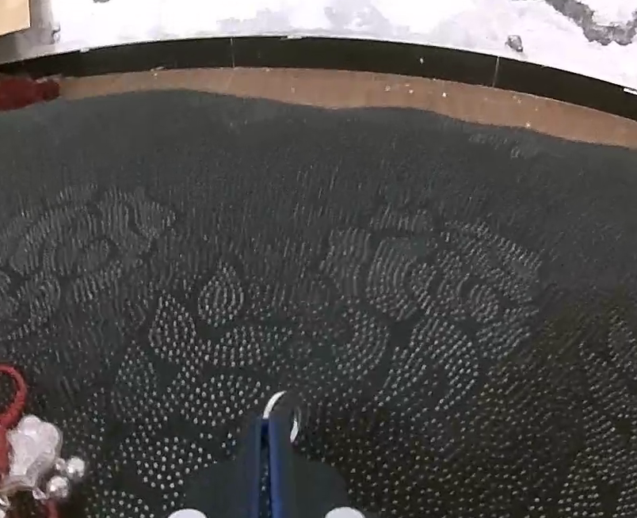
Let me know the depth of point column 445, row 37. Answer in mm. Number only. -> 1276
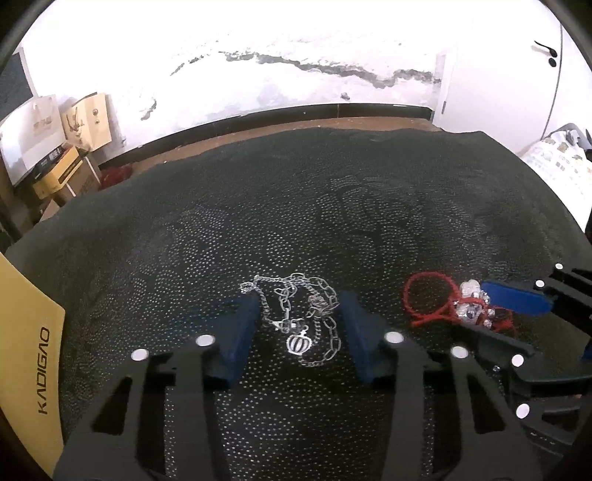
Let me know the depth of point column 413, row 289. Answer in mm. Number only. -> 125
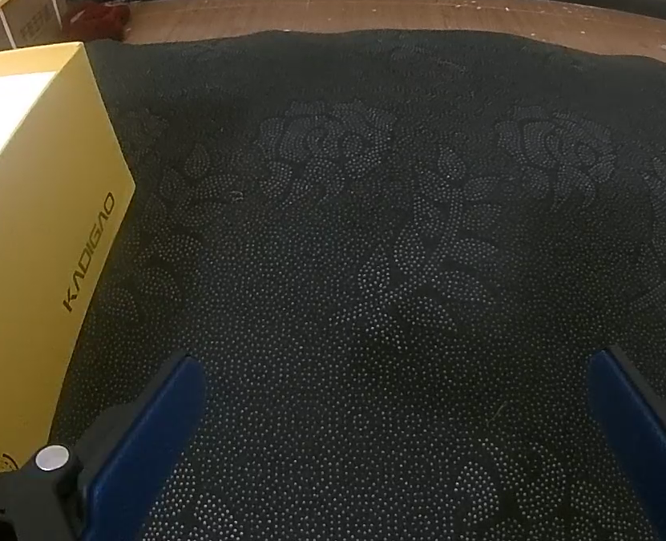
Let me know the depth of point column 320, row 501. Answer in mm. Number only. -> 191
